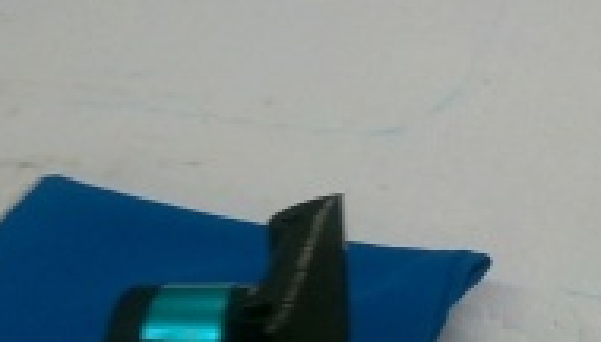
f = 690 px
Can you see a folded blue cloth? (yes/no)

Yes

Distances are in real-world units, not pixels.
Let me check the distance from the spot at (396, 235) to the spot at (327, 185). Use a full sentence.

A string stretched from the spot at (396, 235) to the spot at (327, 185) would measure 3.7 cm.

